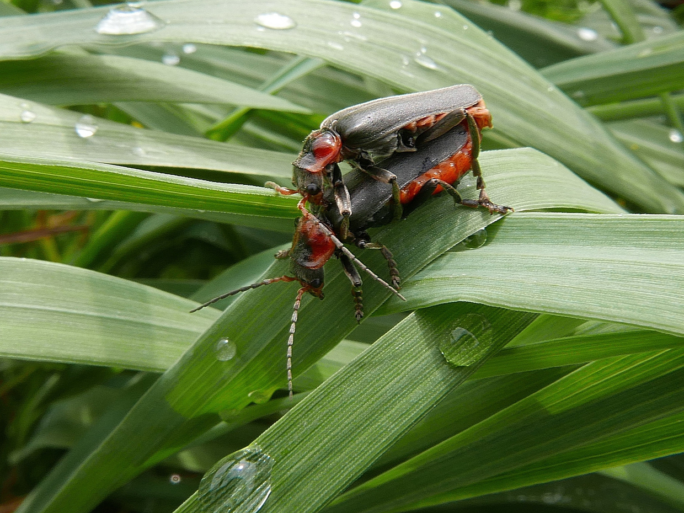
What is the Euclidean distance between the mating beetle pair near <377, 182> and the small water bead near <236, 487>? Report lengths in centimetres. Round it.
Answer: 2 cm.
